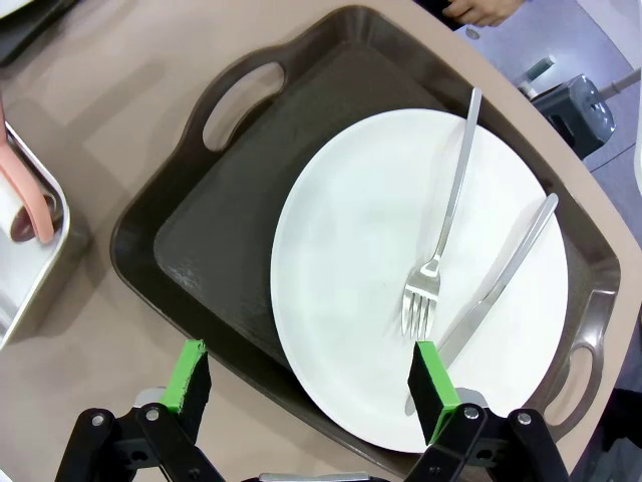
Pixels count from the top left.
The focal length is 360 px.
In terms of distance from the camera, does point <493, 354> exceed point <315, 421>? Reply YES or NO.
YES
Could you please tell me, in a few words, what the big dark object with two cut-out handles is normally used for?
Carrying or serving food
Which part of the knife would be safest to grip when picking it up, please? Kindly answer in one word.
Handle
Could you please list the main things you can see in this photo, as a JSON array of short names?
["table", "dark tray with handles", "white plate", "fork", "knife", "metal tray", "pink-handled utensil", "gripper fingers with green tips", "person's hand"]
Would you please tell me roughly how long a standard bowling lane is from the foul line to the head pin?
A standard bowling lane is 60 feet, or about 18.3 metres, from the foul line to the head pin.
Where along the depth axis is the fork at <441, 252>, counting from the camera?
Around 26.4 cm
